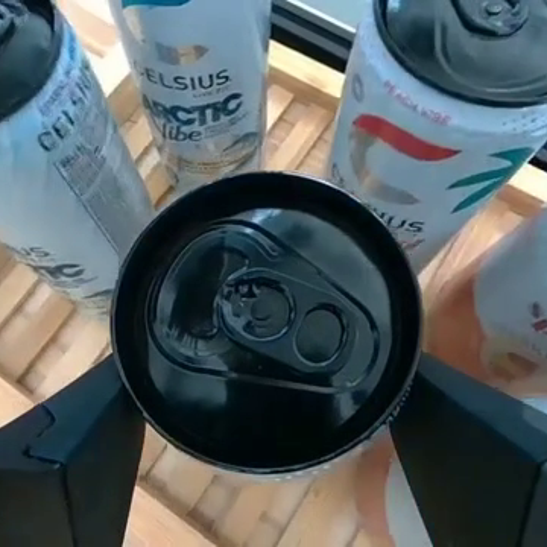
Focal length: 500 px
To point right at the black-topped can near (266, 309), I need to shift 0.3 centimeters left and 1.8 centimeters up.
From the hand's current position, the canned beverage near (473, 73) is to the right.
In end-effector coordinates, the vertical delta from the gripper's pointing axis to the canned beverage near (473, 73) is 6.0 centimeters up.
